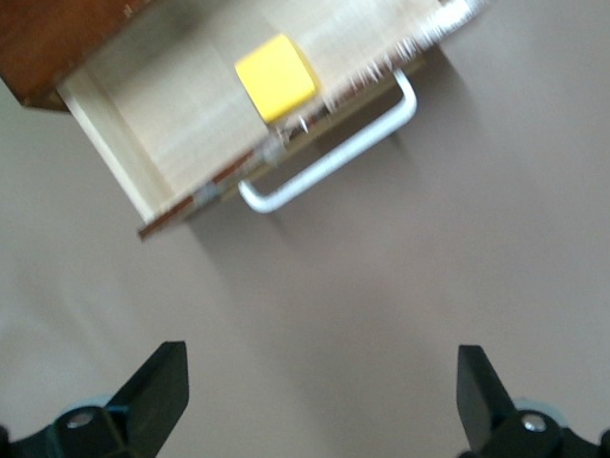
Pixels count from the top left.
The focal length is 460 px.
If the yellow block at pixel (276, 74) started tipping sideways toward the white handle, which side of the yellow block at pixel (276, 74), right or left as the camera sees it, would need a brace?

right

If this image were projected onto a thin screen and watched from behind the screen, would the white handle appear to the right or left of the yellow block at pixel (276, 74)?

left

